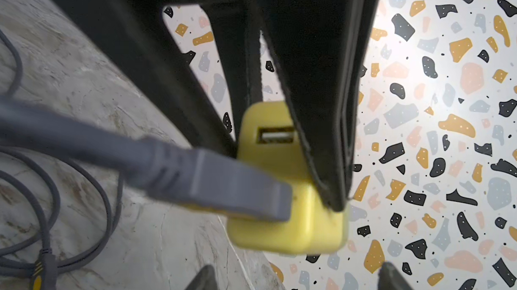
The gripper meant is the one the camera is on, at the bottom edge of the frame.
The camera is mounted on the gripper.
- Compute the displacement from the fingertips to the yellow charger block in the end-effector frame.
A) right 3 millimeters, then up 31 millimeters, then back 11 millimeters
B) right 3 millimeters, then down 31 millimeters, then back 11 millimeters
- A
